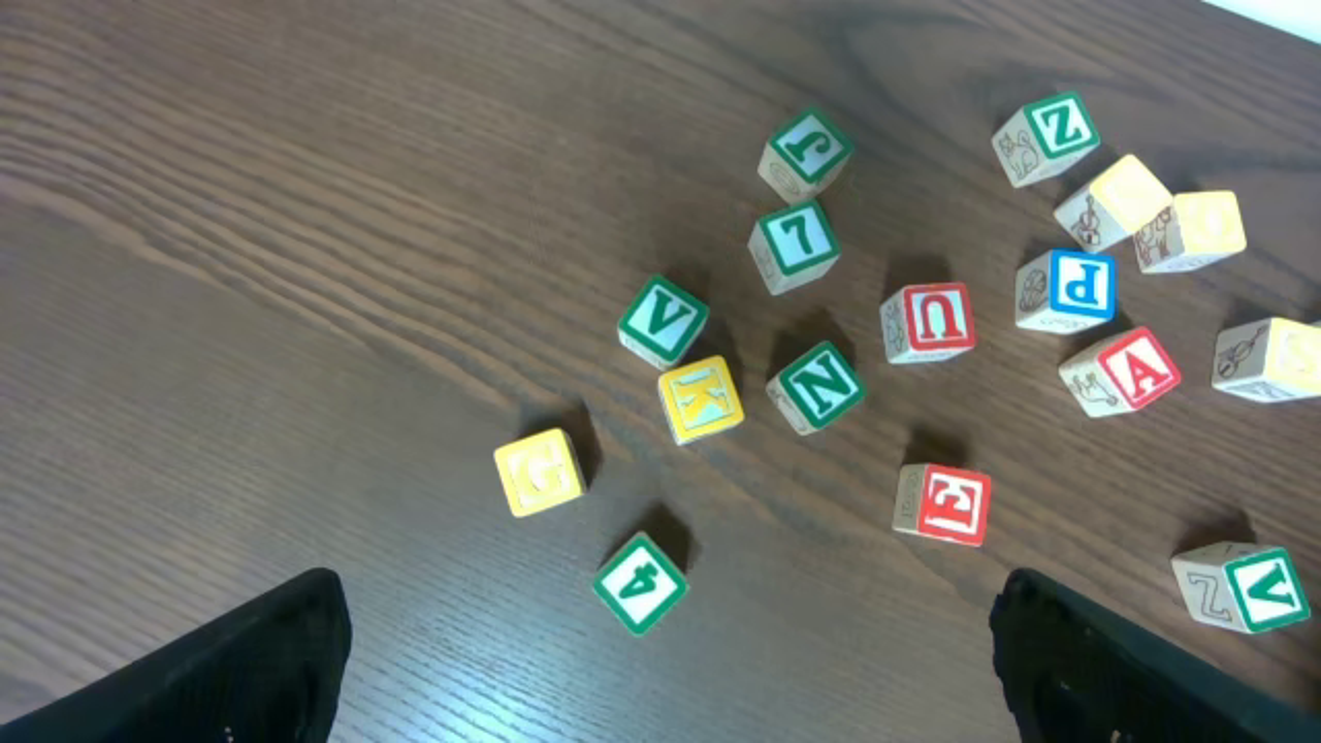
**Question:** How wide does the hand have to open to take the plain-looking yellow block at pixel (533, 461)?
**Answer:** About 3.2 cm

